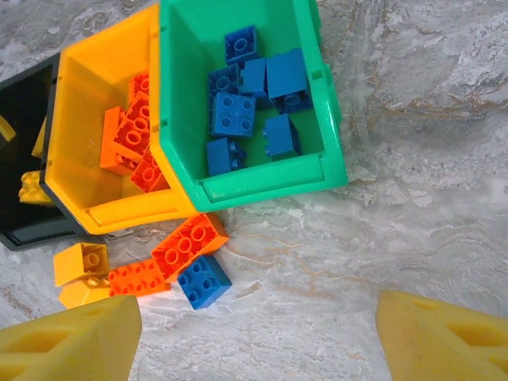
<question>Looking at a transparency of this image from its reverse side, is the orange-yellow bin seen at column 98, row 65 to the left or right?</question>
<answer>right</answer>
<question>In the camera view, is neither 'the gripper is left of the red-orange lego seen at column 202, row 234' nor 'the red-orange lego seen at column 202, row 234 is right of the gripper' false?</question>
<answer>no</answer>
